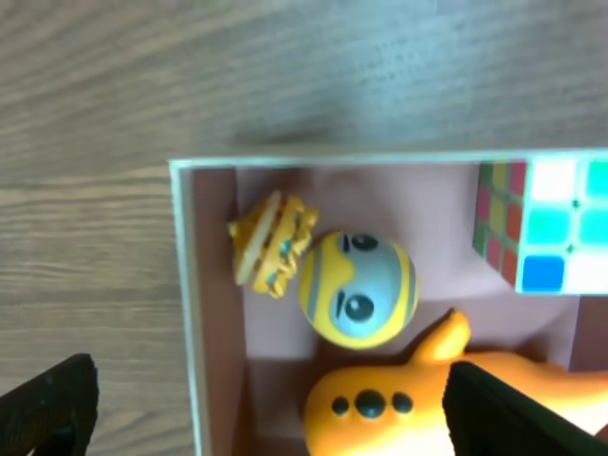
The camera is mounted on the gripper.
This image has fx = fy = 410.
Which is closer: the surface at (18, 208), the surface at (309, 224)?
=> surface at (309, 224)
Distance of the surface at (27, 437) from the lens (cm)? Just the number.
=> 6.7
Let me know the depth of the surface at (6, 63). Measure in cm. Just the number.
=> 22.3
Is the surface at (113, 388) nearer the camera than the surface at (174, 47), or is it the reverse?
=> surface at (174, 47)
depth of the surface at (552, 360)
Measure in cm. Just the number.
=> 24.3
